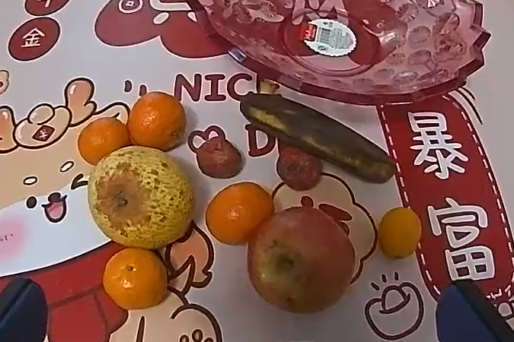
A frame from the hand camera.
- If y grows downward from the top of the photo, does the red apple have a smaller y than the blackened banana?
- no
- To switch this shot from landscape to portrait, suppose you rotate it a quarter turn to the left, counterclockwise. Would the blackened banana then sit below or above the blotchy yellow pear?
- above
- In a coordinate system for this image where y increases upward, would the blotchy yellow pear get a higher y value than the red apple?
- yes
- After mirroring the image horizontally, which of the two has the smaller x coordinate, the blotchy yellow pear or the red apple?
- the red apple
